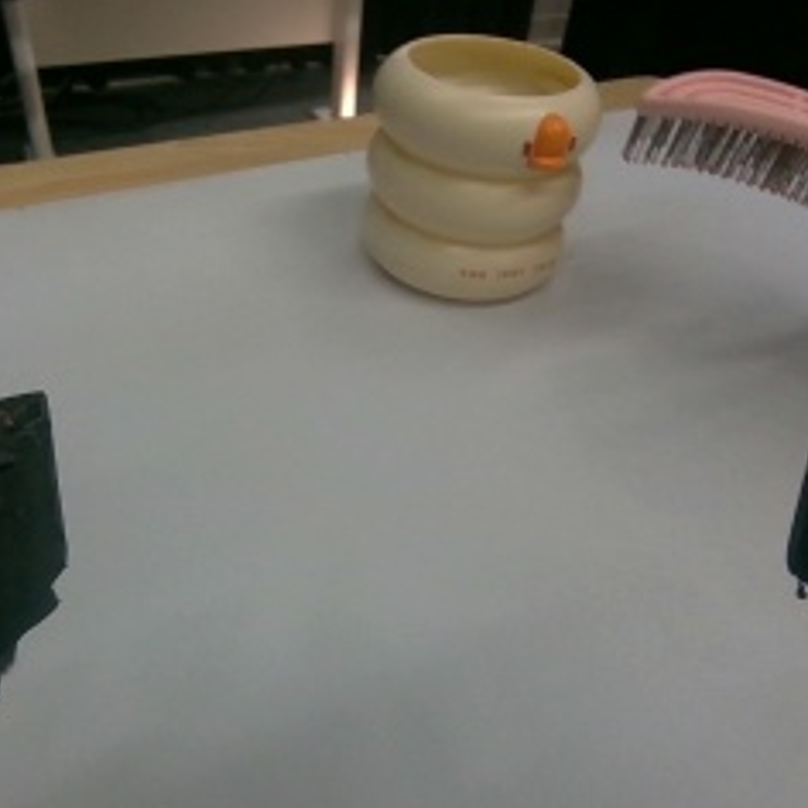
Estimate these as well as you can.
The breadth of the holder is about 3.9 inches.
The brush appears at a camera distance of 11.0 inches.
